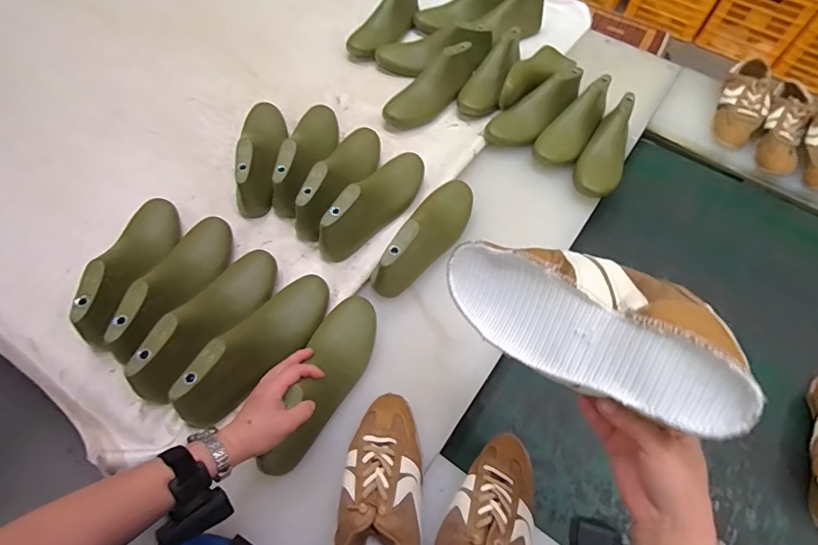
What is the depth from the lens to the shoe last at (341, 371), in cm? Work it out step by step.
Edge pixels: (364, 298), (275, 475)
Real size across the view ≈ 25.8 cm
Size in the image = √((364 - 275)² + (475 - 298)²) = 198 px
Focal length ≈ 450 px
Distance = focal length · real size / size in the image = 450 · 25.8 / 198 = 58.6 cm
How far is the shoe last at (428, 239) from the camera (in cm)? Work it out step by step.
Edge pixels: (468, 185), (377, 293)
Real size across the view ≈ 22.4 cm
Size in the image = √((468 - 377)² + (293 - 185)²) = 141 px
Distance = focal length · real size / size in the image = 450 · 22.4 / 141 = 71.5 cm
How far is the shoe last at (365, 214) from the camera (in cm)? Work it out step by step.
Edge pixels: (319, 244), (422, 160)
Real size across the view ≈ 22.0 cm
Size in the image = √((422 - 319)² + (244 - 160)²) = 133 px
Distance = focal length · real size / size in the image = 450 · 22.0 / 133 = 74.4 cm
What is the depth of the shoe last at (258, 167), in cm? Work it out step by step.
Edge pixels: (270, 103), (244, 217)
Real size across the view ≈ 20.7 cm
Size in the image = √((270 - 244)² + (217 - 103)²) = 117 px
Distance = focal length · real size / size in the image = 450 · 20.7 / 117 = 79.6 cm
